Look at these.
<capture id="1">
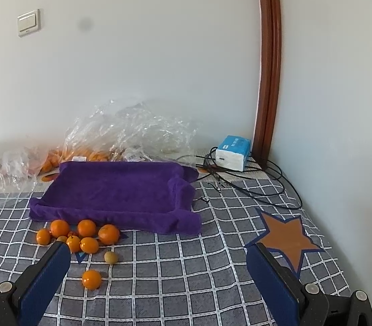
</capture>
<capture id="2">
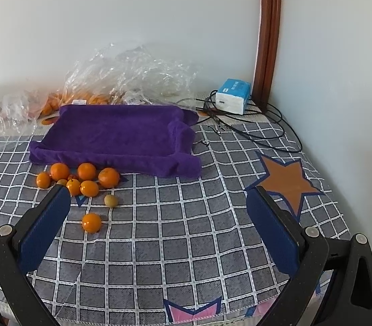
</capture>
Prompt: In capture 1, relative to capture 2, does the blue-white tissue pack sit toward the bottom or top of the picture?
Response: bottom

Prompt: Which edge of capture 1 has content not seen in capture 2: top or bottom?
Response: top

